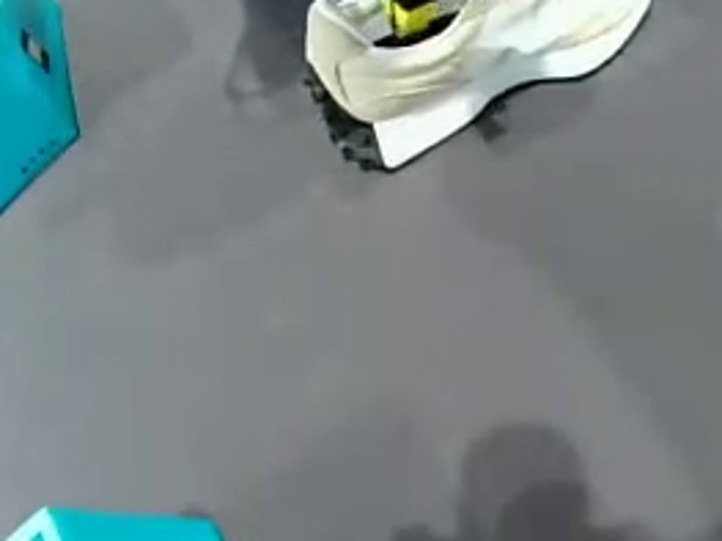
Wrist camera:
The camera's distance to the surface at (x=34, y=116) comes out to 0.491 m.
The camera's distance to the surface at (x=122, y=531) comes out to 0.249 m.
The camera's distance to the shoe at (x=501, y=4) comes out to 0.325 m.
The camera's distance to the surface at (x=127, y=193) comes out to 0.477 m.
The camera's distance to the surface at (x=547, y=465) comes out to 0.290 m.
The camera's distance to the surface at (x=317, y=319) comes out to 0.369 m.
